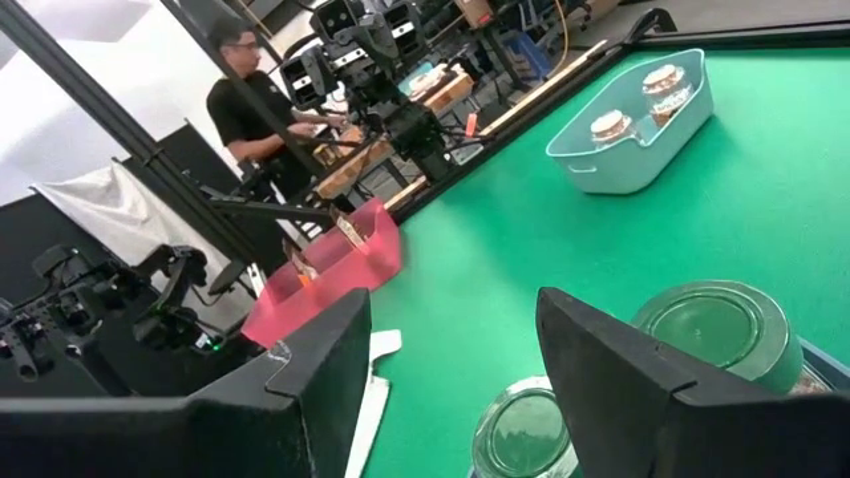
Is the green jar at column 715, row 318 on the gripper's right or left side? Tell me briefly. -> Right for the green jar at column 715, row 318.
Homework: in the wrist camera image, how far above or below the gripper axis is the green jar at column 715, row 318, in cm? Tell me briefly. -> Estimate: 1.4 cm down.
Ignoring left-right and up-down, how far ahead of the fingers along the approach axis is the green jar at column 715, row 318, in cm? Tell me briefly. -> Around 1.8 cm forward.
